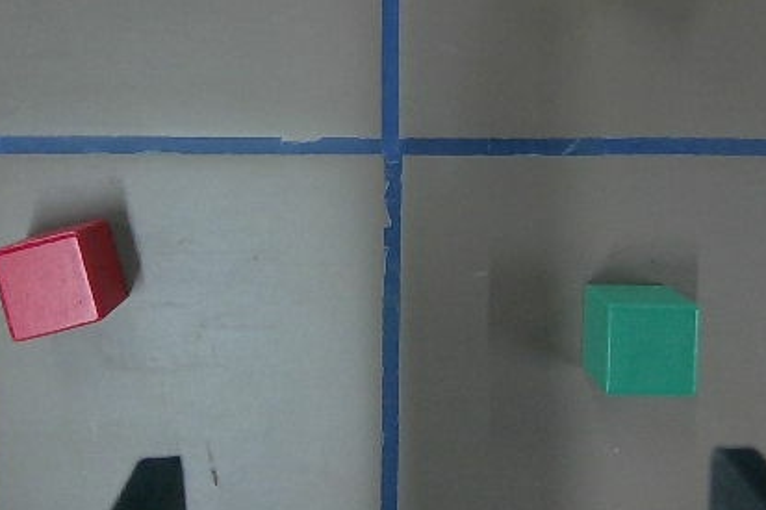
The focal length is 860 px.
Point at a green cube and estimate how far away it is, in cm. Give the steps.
Position in the image: (638, 327)
Endpoints: (585, 339), (698, 342)
Size in the image = √((698 − 585)² + (342 − 339)²) = 113 px
Actual size ≈ 6.0 cm
Distance = focal length × actual size ÷ size in the image = 860 × 6.0 ÷ 113 = 45.7 cm
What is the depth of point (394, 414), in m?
0.504
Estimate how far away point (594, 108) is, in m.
0.492
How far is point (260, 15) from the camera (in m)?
0.485
